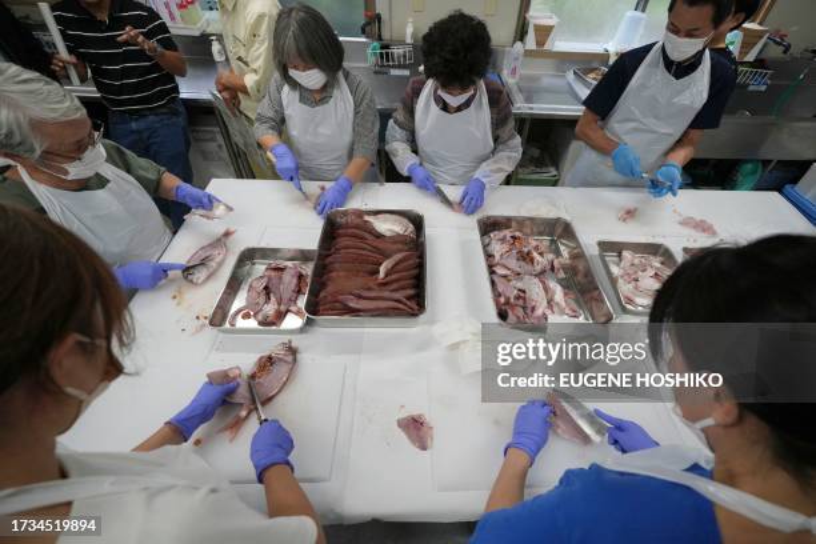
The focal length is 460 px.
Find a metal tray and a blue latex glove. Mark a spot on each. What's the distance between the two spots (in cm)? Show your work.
Metal tray: pixel (563, 250), depth: about 135.6 cm
Blue latex glove: pixel (144, 274), depth: about 115.2 cm
Offset across the image: about 111.8 cm
Depth offset = 135.6 - 115.2 = 20.4 cm
Straight-line distance = sqrt(offset across the image^2 + depth offset^2) = sqrt(111.8^2 + 20.4^2) = 113.6 cm
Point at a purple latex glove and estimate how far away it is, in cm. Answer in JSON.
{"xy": [202, 407], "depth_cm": 91.5}
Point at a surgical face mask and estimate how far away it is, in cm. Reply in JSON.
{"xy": [84, 164], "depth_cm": 113.0}
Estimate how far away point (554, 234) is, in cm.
138.6
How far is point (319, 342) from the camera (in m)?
1.086
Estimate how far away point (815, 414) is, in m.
0.528
